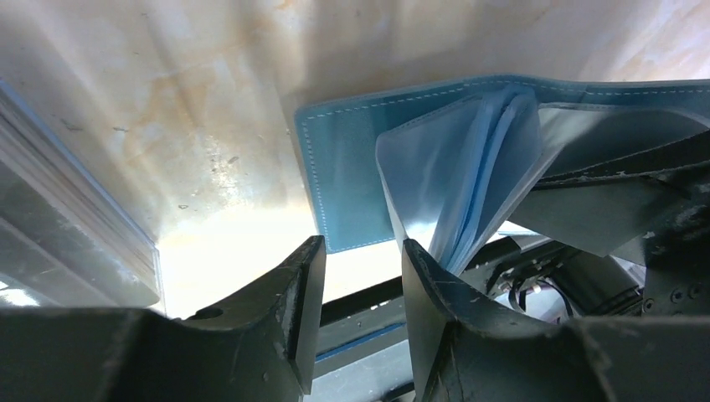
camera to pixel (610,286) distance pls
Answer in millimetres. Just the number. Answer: 337
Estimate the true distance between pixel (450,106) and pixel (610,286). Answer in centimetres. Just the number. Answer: 30.9
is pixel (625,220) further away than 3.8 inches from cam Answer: yep
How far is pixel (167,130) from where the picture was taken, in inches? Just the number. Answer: 4.4
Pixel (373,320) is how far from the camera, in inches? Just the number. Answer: 12.5
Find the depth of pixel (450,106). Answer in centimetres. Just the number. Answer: 13.4
